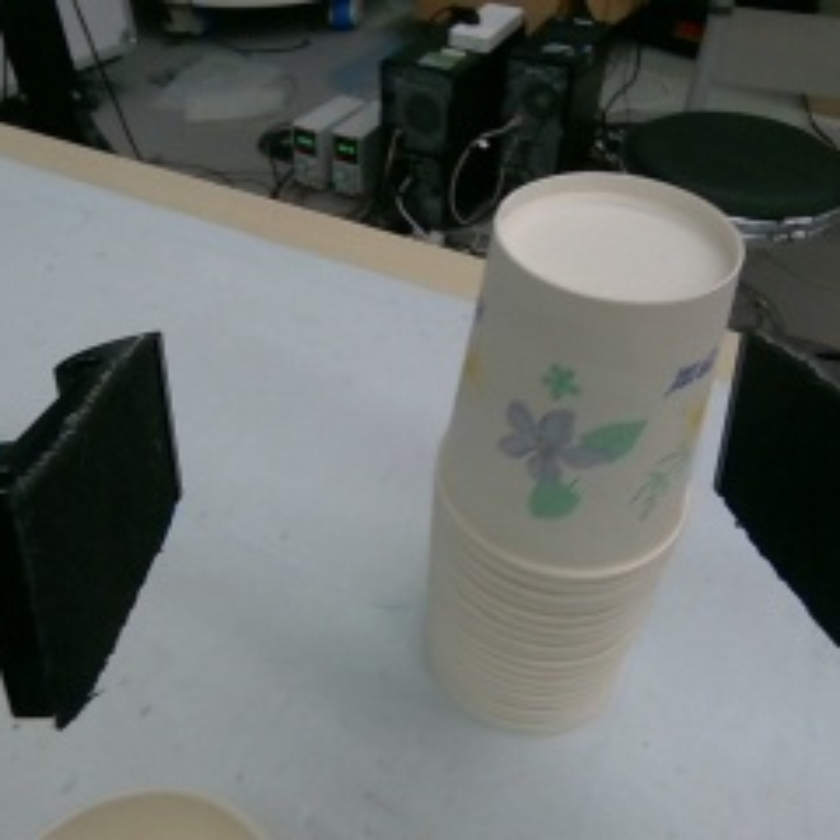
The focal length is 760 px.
A ruler laid along the top cup located at <617, 253> would read about 94 mm.
The span of the top cup located at <617, 253> from edge to edge is 54 mm.
The z-distance from the camera to the top cup located at <617, 253> is 158 mm.
